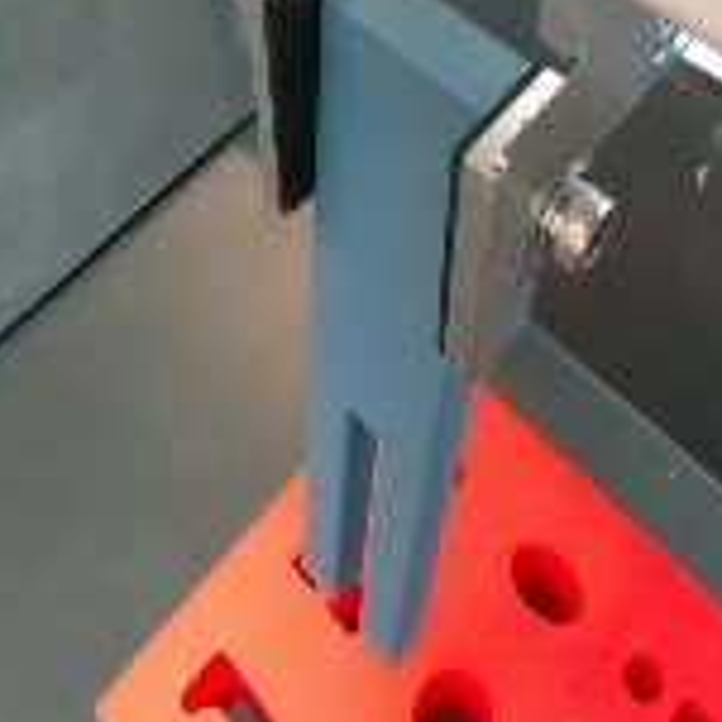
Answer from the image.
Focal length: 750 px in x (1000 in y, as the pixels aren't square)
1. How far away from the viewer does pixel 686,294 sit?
411 mm.
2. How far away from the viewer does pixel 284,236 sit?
538 mm.
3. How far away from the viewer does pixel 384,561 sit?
197 mm.
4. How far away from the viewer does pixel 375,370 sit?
164 mm.
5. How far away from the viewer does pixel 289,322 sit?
502 mm.
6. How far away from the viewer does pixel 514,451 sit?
389 mm.
